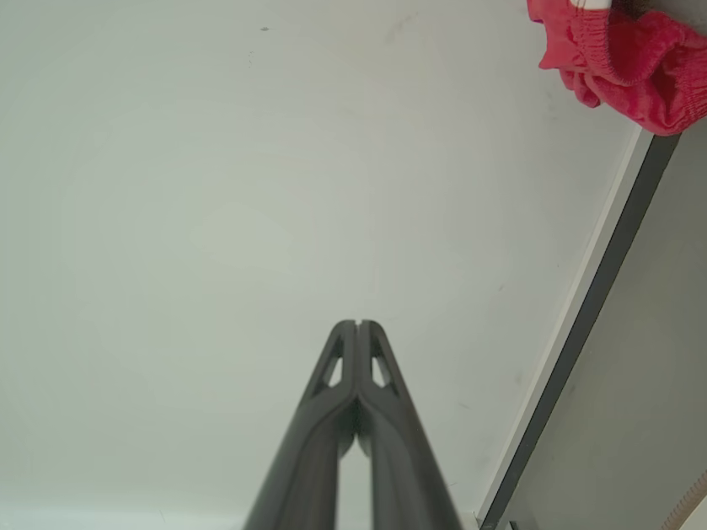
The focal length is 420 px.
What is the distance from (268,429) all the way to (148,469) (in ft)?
0.993

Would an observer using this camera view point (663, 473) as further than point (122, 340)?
No

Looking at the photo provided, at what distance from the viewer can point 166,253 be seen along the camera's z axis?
66.2 centimetres

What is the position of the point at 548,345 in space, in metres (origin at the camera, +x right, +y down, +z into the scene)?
(0.377, 0.156, 0.779)

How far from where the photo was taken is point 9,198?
0.612 metres

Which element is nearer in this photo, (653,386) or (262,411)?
(653,386)

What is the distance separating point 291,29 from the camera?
54.0 centimetres

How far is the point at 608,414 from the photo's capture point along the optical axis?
68.9 centimetres

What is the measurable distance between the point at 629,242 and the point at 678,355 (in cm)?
20.8

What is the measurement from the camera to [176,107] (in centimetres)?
57.2

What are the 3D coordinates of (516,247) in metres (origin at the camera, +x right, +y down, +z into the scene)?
(0.269, -0.030, 0.687)

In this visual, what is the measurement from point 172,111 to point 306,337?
0.407 m

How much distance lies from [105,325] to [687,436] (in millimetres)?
928

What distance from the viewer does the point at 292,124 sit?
0.589 metres

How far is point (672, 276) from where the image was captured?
1.965 feet

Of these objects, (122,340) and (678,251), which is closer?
(678,251)

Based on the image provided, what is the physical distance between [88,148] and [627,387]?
0.908 metres

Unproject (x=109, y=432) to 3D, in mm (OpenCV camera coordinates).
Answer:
(-507, 346, 825)

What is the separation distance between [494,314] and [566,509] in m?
0.433

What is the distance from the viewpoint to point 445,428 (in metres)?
0.867

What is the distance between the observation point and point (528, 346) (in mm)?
779
